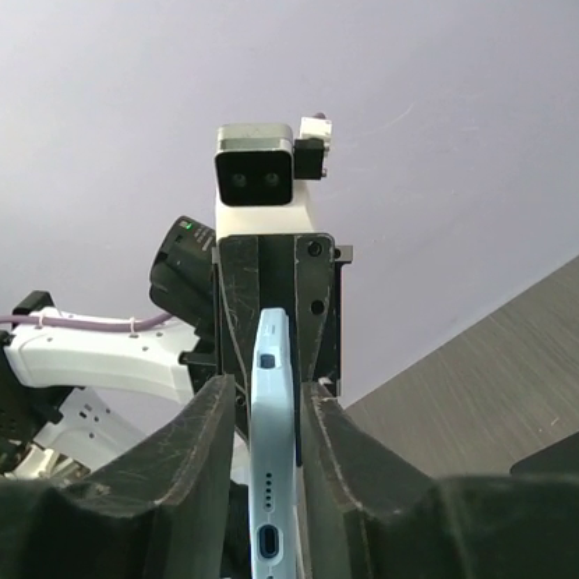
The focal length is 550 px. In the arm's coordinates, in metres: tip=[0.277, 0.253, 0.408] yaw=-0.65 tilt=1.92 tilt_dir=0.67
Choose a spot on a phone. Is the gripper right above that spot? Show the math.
Phone: at (271, 410)
Going straight down, the gripper lands at: (276, 405)
Offset right in the picture ≈ -0.002 m
Offset up in the picture ≈ 0.000 m
Picture right, in the arm's axes = (cos(yaw), sin(yaw)) = (cos(-0.65), sin(-0.65)) = (0.796, -0.605)
Picture up, in the arm's axes = (-sin(yaw), cos(yaw)) = (0.605, 0.796)
Move = offset right × picture right + offset up × picture up = -0.002 × (0.796, -0.605) + 0.000 × (0.605, 0.796) = (-0.002, 0.001) m
Target = tip + move = (0.277, 0.253) + (-0.002, 0.001) = (0.275, 0.254) m
Length of the move = √((-0.002)² + 0.001²) = 0.002 m
Lined up (within 0.02 m)? 0.002 < 0.02, so yes
